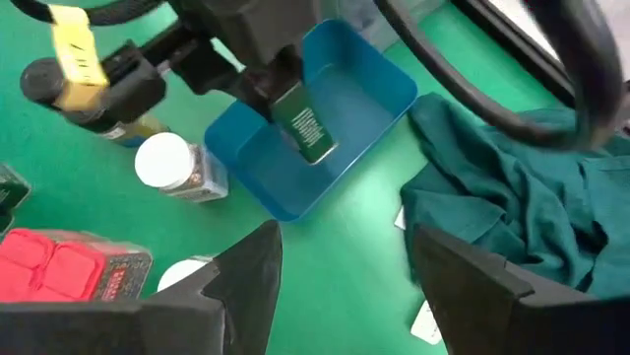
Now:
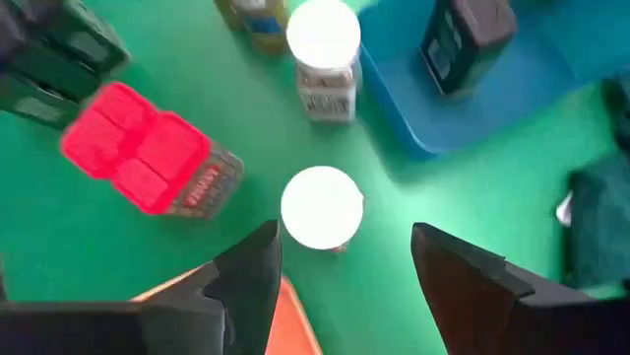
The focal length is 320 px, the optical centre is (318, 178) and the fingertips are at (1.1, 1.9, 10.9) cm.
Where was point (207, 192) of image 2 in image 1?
[119, 290]
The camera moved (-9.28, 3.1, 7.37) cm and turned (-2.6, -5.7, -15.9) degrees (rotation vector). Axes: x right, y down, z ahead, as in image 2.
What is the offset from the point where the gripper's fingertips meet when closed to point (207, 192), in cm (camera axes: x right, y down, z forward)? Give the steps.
Match in image 1: (119, 290)
Lens distortion: small
With the camera's turn undone = (119, 290) rotated by (2.6, 5.7, 15.9) degrees = (143, 218)
Disparity in x = 143 - 207 = -64 px
Pixels from centre = 143 - 318 = -175 px
Depth = (focal length * move right - pixels from centre * move ahead) / disparity = (320 * (-9.28) - (-175) * 7.37) / (-64) = (-2969.6 - (-1289.75)) / (-64) = -1679.85 / (-64) = 26.2 cm
Right of the camera = (x - centre x) * depth / focal length = (207 - 318) * 26.2 / 320 = -9.1 cm
Down from the camera = (y - centre y) * depth / focal length = (192 - 178) * 26.2 / 320 = 1.1 cm
From the fingertips = (right, down, depth) - fingertips = (-9.1, 1.1, 26.2) - (1.1, 1.9, 10.9) = (-10.2, -0.8, 15.3) cm
Between the fingers? no
